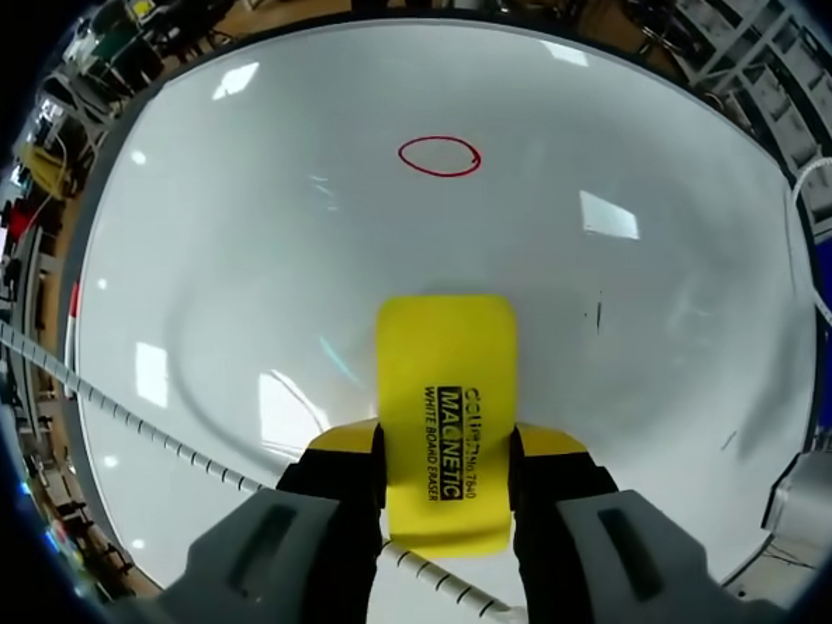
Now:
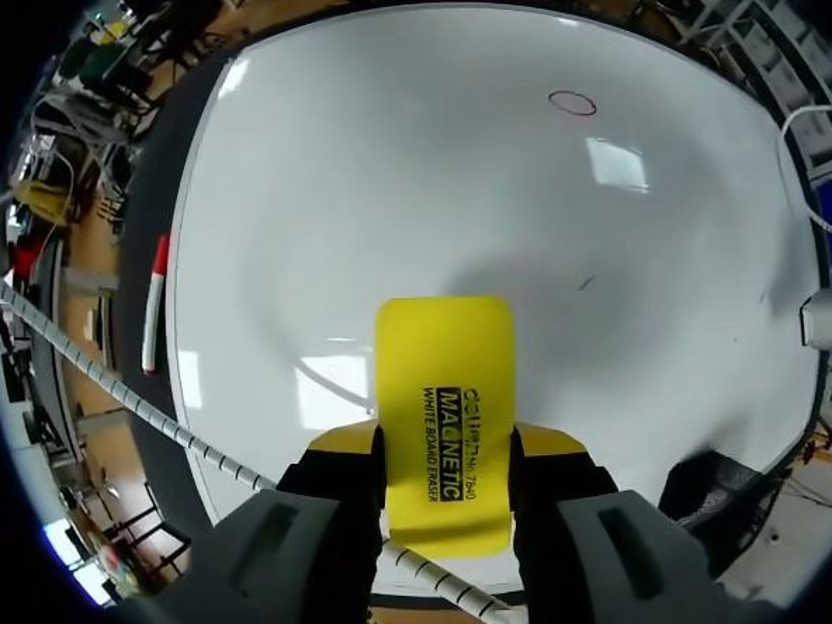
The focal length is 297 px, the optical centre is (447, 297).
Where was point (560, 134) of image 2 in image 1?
[388, 216]
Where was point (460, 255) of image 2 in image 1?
[228, 390]
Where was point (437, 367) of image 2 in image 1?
moved
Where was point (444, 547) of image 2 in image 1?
moved
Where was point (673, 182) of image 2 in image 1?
[602, 290]
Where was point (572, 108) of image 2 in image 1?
[431, 167]
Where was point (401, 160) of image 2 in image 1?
[198, 259]
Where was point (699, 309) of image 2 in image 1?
hidden
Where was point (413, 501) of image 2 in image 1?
moved
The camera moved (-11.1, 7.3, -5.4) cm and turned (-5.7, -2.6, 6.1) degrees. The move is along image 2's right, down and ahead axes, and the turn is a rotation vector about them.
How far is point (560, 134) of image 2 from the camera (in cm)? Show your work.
Match in image 1: (388, 216)
Lens distortion: too large to triangulate
Depth by eye ≈ 18.7 cm
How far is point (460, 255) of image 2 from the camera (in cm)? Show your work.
Match in image 1: (228, 390)
Lens distortion: too large to triangulate
Depth by eye ≈ 18.1 cm
